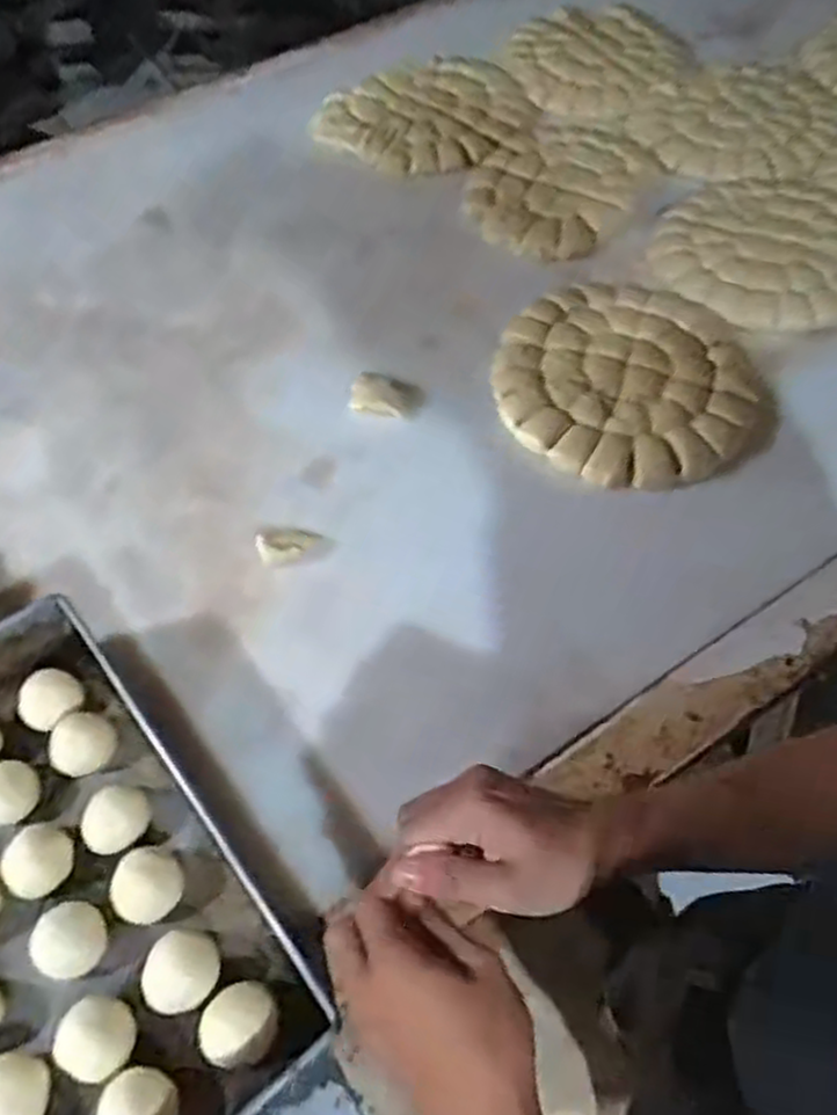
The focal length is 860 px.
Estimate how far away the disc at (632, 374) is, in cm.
89.4
